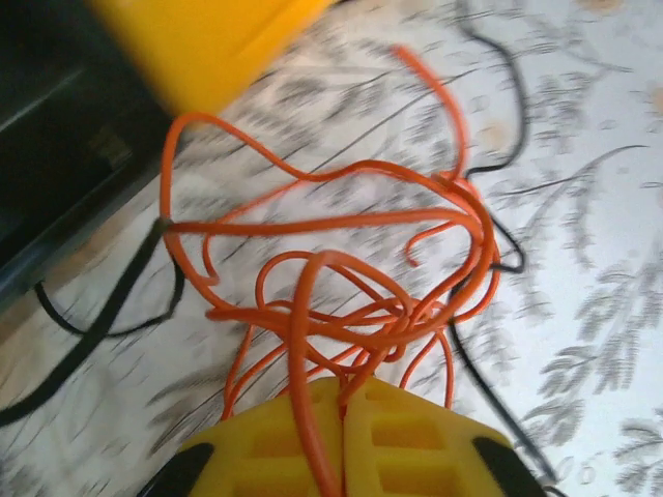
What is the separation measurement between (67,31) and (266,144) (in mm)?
64

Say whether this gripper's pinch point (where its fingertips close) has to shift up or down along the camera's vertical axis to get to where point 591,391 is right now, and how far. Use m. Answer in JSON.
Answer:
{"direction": "down", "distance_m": 0.020}

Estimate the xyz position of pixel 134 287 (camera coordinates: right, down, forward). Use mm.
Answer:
(-55, 10, 110)

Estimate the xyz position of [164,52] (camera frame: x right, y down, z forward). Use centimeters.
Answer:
(-3.2, -3.7, 7.5)

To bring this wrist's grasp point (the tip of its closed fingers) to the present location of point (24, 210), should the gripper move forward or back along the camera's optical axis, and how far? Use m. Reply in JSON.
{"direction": "back", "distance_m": 0.020}

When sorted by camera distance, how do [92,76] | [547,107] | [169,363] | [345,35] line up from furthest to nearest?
[547,107]
[345,35]
[169,363]
[92,76]

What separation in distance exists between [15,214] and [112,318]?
4.3 cm

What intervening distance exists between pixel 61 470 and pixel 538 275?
6.28 inches

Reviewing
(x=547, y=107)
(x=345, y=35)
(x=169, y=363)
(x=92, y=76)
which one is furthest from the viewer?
(x=547, y=107)

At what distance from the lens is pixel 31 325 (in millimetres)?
103

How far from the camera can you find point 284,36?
0.10m

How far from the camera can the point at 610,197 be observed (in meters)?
0.16

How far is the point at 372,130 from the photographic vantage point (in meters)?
0.13

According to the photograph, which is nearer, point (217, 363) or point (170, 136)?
point (170, 136)

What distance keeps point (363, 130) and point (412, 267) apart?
48 millimetres

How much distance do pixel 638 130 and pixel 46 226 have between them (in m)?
0.21

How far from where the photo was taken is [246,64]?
3.54 inches

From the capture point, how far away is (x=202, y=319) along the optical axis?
115mm

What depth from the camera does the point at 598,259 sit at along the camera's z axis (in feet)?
0.52

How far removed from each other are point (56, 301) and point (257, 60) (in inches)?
3.18

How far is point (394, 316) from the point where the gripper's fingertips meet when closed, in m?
0.04

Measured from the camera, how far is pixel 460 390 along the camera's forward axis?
0.14 m

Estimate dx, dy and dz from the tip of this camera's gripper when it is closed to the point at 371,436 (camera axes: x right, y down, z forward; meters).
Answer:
(0.004, -0.003, -0.027)

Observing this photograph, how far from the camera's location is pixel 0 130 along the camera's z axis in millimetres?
66

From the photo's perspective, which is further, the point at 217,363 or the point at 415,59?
the point at 415,59

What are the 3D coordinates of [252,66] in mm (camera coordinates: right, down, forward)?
(-19, -42, 92)

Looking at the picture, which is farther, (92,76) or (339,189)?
(339,189)
